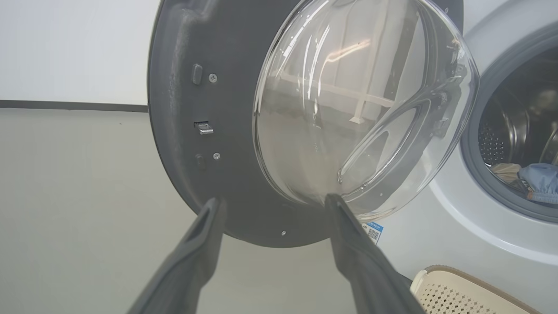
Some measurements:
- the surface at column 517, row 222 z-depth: 0.47 metres.
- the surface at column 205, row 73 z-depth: 0.22 metres.
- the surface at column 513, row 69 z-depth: 0.41 metres.
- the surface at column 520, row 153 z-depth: 0.70 metres.
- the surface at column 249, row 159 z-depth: 0.28 metres.
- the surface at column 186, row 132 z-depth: 0.24 metres.
